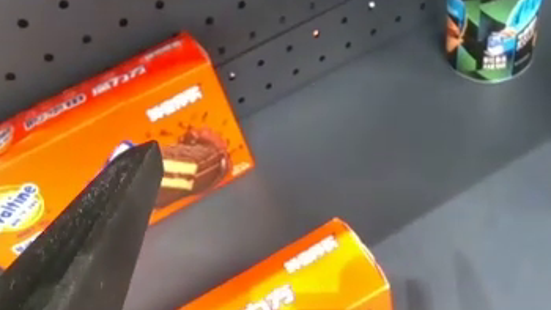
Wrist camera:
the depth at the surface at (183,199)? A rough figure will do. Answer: 36 cm
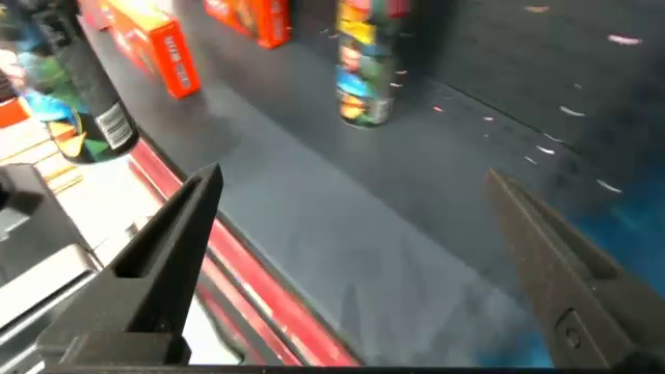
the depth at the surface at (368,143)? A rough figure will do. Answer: 42 cm
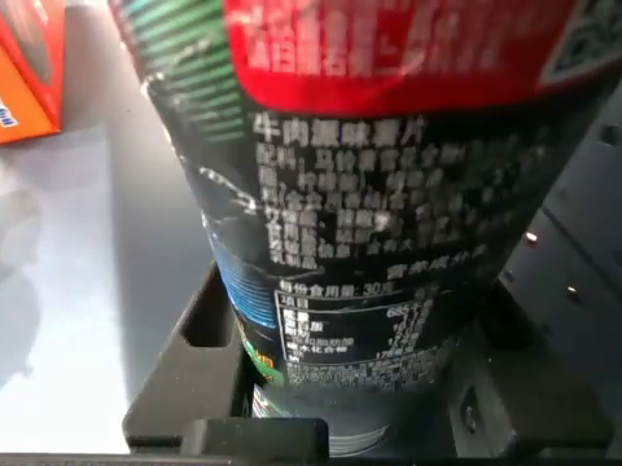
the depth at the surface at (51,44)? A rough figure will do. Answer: 29 cm
